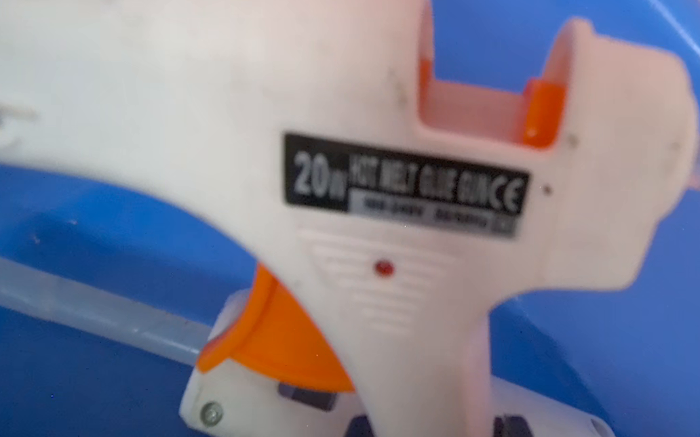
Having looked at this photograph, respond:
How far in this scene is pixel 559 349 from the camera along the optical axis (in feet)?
0.629

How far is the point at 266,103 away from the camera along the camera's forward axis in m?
0.052

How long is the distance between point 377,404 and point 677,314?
0.446 feet

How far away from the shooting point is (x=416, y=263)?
0.186 ft

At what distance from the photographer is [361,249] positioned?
0.057 meters

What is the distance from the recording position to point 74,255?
7.08 inches

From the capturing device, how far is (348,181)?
0.177 ft

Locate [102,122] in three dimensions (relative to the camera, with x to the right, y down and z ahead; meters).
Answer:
(-0.026, -0.010, 0.057)

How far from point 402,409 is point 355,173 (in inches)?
1.36

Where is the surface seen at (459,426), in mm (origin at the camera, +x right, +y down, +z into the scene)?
(17, 29, 68)

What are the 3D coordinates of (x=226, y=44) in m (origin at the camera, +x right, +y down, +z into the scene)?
(-0.012, -0.017, 0.051)

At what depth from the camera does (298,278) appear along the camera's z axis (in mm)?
62

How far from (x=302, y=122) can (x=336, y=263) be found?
17 millimetres

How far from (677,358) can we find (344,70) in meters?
0.173

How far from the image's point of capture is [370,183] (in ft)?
0.176

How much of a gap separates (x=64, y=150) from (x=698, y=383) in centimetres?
19.6

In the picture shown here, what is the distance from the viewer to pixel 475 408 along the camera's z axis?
6.7 centimetres
